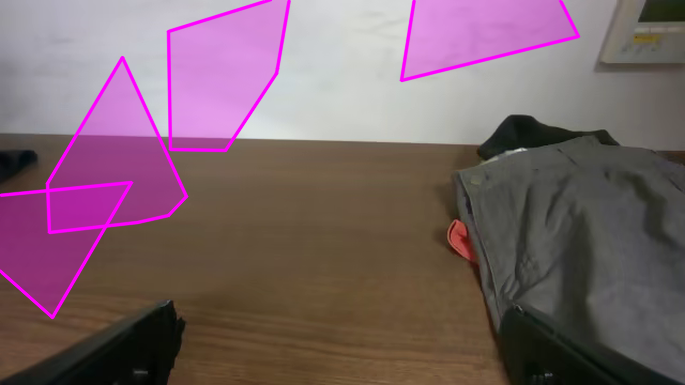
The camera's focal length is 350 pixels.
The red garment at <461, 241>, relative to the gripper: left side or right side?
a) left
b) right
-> b) right
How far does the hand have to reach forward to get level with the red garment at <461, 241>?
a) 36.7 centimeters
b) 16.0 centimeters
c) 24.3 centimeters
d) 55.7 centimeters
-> c) 24.3 centimeters
